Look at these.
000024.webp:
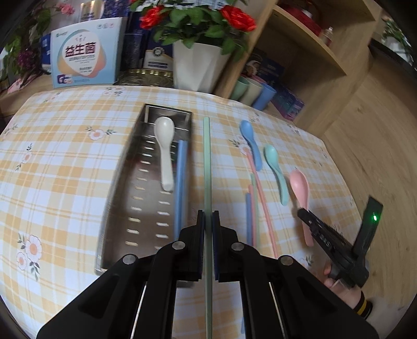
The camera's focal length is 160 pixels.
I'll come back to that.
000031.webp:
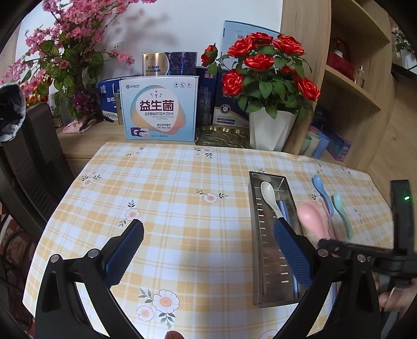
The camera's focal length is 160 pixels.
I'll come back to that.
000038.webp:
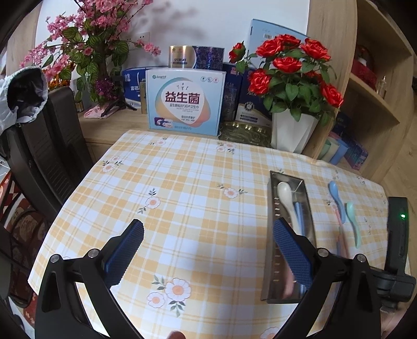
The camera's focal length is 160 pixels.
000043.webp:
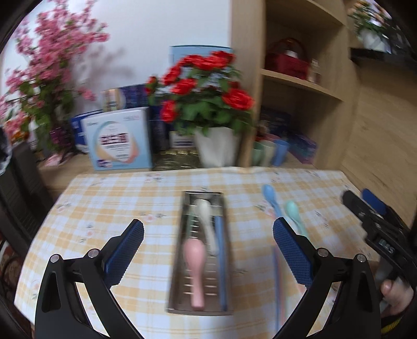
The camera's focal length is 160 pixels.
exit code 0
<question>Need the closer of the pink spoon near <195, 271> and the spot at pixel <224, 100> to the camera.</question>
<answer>The pink spoon near <195, 271>, I think.</answer>
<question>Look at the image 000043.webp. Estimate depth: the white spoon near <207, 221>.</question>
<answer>Depth: 0.351 m.</answer>
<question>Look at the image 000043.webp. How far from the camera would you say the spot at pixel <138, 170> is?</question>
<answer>Depth: 0.600 m.</answer>
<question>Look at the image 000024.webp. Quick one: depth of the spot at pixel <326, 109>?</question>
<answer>I'd estimate 0.498 m.</answer>
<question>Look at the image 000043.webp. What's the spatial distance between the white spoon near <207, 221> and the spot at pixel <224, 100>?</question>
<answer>It's about 0.297 m.</answer>
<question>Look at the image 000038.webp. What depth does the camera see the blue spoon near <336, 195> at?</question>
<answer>It's about 0.360 m away.</answer>
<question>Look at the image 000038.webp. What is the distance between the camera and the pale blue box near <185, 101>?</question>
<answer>Around 0.510 m.</answer>
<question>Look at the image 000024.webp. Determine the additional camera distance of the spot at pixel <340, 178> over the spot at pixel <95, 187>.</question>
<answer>It's 0.306 m farther away.</answer>
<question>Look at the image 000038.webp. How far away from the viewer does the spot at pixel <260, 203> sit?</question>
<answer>Around 0.337 m.</answer>
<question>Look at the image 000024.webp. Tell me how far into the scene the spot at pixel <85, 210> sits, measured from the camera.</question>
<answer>0.164 m or so.</answer>
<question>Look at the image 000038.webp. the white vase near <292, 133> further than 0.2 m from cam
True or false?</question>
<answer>true</answer>
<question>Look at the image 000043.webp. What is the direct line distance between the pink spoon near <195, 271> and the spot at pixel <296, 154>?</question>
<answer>approx 0.750 m</answer>
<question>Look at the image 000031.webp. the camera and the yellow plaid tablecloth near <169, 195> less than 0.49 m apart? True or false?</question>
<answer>true</answer>
